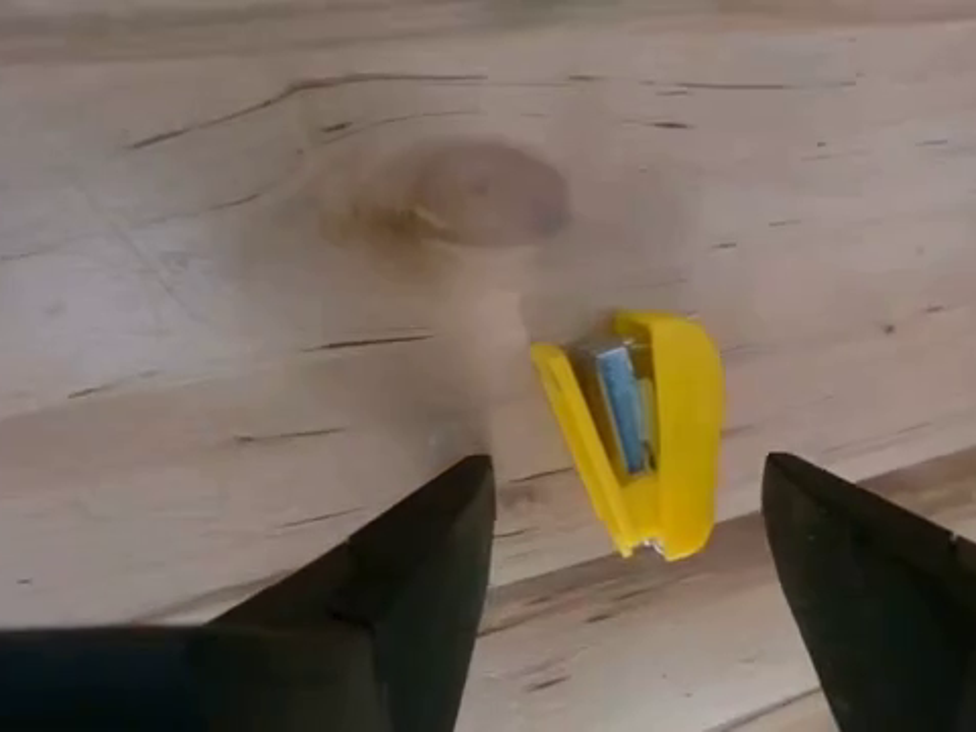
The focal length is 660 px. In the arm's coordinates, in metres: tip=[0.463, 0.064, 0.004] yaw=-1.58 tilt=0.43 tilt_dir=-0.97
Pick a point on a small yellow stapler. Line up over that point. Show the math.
Small yellow stapler: pixel (635, 432)
Where the gripper would land: (638, 477)
Gap right in the image ≈ -0.002 m
Gap up in the image ≈ 0.008 m
Image right, in the arm's axes = (cos(yaw), sin(yaw)) = (cos(-1.58), sin(-1.58)) = (-0.009, -1.000)
Image up, in the arm's axes = (-sin(yaw), cos(yaw)) = (1.000, -0.009)
Move = gap right * image right + gap up * image up = -0.002 * (-0.009, -1.000) + 0.008 * (1.000, -0.009) = (0.008, 0.002) m
Goal = tip + move = (0.463, 0.064) + (0.008, 0.002) = (0.471, 0.066) m
Length of the move = sqrt(0.008^2 + 0.002^2) = 0.008 m
Lined up before moving (within 0.02 m)? 0.008 < 0.02, so yes
